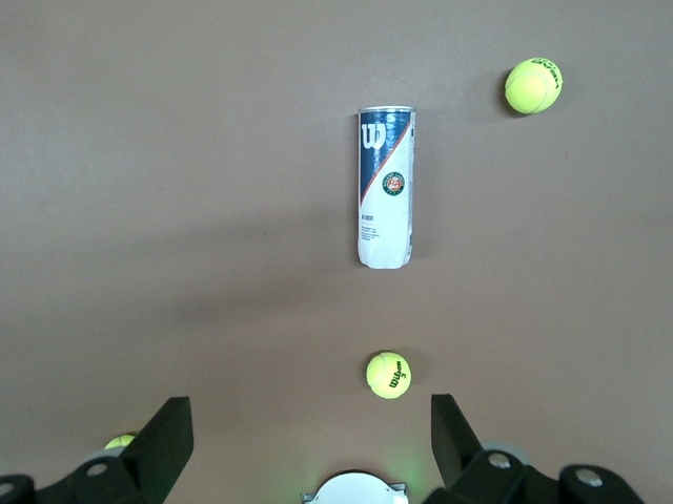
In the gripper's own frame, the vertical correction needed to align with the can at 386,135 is 0.16 m up.
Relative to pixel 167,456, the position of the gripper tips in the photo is higher.
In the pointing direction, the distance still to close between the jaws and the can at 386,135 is 0.36 m.
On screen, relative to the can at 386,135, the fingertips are lower.
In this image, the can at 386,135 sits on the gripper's right.
